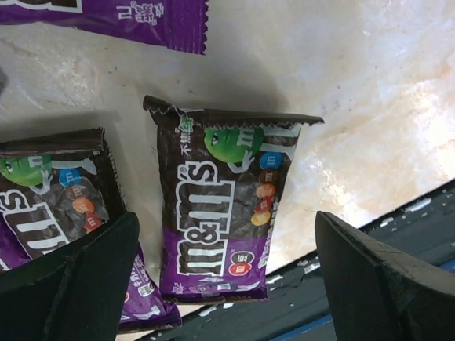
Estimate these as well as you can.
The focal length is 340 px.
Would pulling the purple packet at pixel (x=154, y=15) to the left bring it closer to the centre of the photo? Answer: no
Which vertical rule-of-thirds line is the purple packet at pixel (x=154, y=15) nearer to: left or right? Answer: left
